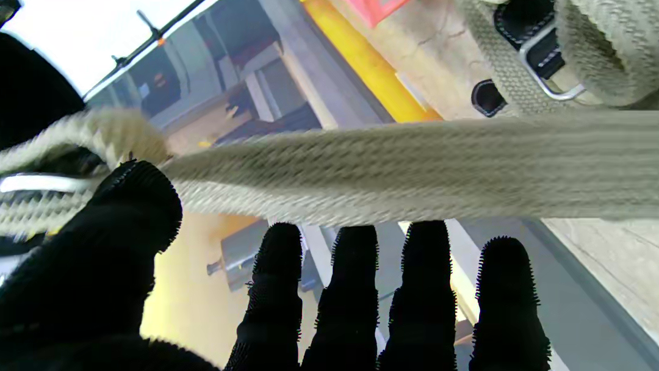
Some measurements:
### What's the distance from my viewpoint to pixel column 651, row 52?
I'd say 4.6 in.

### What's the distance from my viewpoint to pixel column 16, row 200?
I'd say 4.9 in.

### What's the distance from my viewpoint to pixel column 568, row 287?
I'd say 14.1 in.

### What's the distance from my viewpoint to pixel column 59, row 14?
I'd say 35.9 in.

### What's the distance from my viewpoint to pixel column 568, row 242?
I'd say 14.5 in.

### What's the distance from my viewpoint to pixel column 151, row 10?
I'd say 38.0 in.

